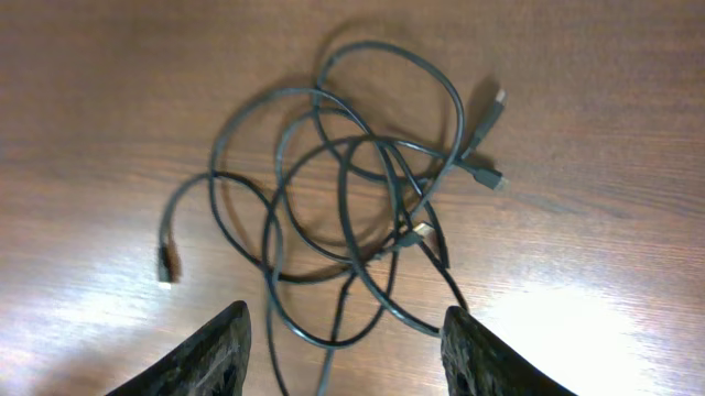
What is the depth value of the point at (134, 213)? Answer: 39.1 cm or so.
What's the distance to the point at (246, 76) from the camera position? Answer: Looks like 34.5 cm.
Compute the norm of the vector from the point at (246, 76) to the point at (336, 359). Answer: Somewhere around 29.8 cm.
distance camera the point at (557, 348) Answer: Approximately 32.1 cm.
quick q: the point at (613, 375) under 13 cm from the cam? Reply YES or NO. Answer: NO.
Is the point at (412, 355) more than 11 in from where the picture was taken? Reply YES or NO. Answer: YES.
